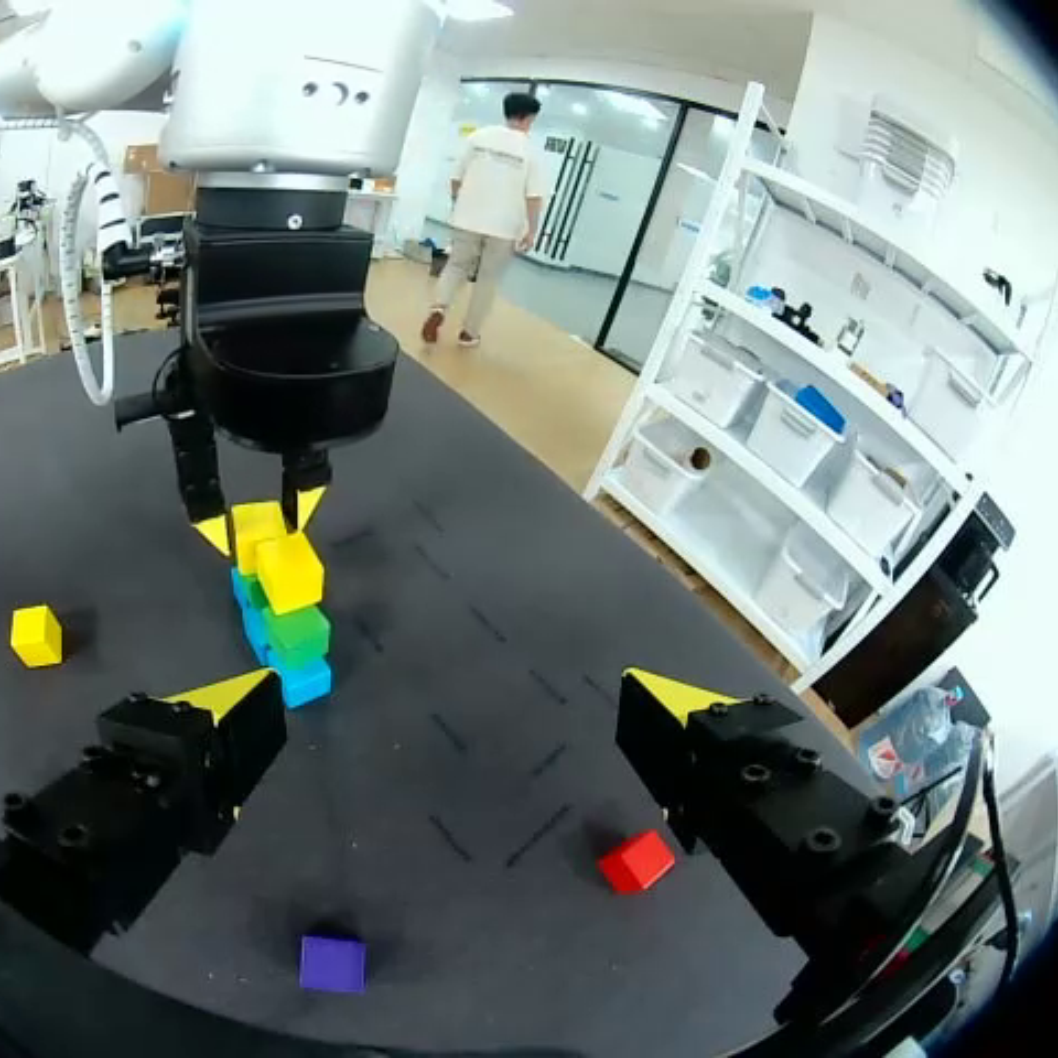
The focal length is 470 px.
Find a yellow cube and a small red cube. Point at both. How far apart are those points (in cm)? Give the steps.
Yellow cube: at (289, 567), depth ≈ 23.6 cm
Small red cube: at (638, 865), depth ≈ 20.2 cm
Gap in the image plane ≈ 26.3 cm
Depth gap = 23.6 - 20.2 = 3.4 cm
Distance = √(gap in the image plane² + depth gap²) = √(26.3² + 3.4²) = 26.5 cm
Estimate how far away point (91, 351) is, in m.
0.49
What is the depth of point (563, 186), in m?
2.95
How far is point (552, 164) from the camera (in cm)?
293.1
